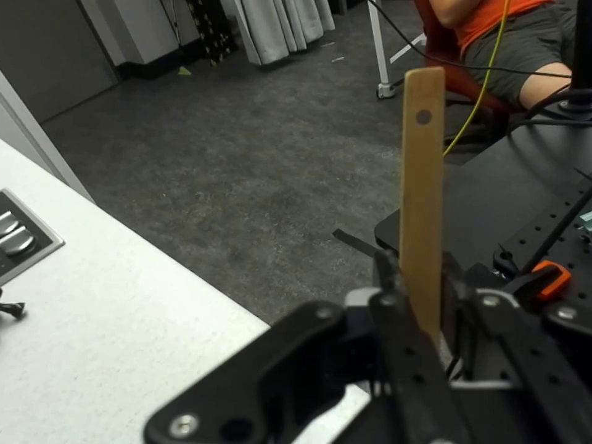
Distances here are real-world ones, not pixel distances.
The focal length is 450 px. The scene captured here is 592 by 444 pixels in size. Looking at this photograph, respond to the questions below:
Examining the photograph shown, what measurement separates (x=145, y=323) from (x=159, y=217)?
2.106m

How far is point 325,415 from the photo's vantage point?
0.343 meters

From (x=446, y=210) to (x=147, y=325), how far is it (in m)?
0.358

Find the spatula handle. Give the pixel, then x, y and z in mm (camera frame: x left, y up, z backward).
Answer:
[422,185], at (-41, 12, -144)

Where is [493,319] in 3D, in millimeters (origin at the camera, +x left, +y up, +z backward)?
(-51, -25, -113)

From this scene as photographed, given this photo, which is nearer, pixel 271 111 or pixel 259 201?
pixel 259 201

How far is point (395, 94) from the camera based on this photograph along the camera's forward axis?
2815 mm

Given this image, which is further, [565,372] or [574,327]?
[574,327]

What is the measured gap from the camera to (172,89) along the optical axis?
4.163 m

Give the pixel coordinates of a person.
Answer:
(523, 56)

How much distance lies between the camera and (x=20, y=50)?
401.3cm

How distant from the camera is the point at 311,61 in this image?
3.723 m

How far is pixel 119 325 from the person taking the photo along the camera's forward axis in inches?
19.32

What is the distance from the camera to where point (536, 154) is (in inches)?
22.10

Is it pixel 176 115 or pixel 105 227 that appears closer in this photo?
pixel 105 227

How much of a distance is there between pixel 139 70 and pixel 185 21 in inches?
26.14

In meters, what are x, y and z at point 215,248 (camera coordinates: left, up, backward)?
(0.373, -0.123, -2.148)

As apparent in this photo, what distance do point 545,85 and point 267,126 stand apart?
1942 millimetres

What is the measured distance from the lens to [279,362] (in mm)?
101
